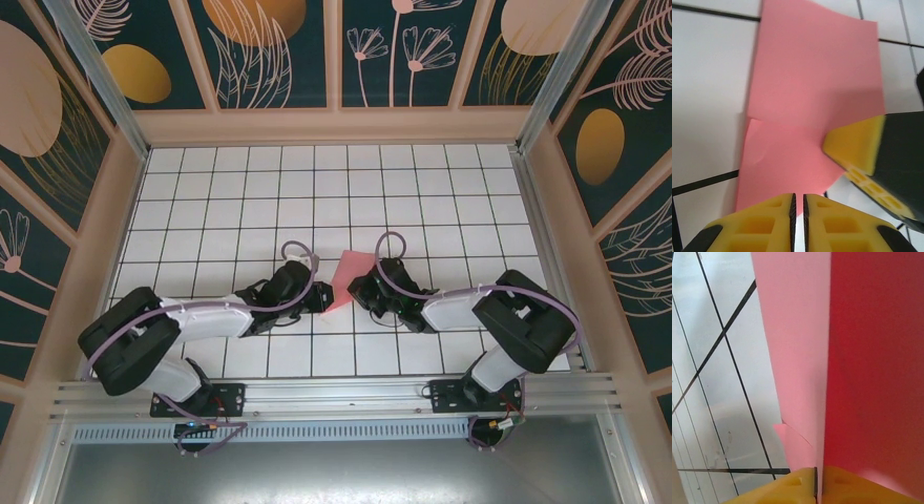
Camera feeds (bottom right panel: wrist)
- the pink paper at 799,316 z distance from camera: 11.4 centimetres.
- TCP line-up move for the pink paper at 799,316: Left: 0.8 centimetres; up: 4.6 centimetres.
